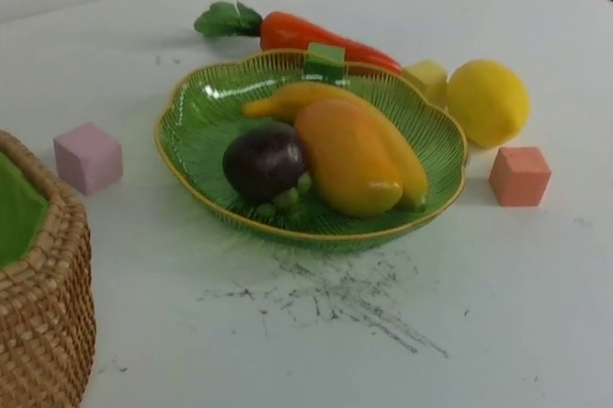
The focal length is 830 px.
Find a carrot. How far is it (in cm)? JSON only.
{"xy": [284, 31], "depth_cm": 77.7}
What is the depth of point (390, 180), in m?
0.622
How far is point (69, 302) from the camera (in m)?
0.422
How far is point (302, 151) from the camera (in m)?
0.619
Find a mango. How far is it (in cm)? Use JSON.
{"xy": [349, 160], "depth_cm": 61.3}
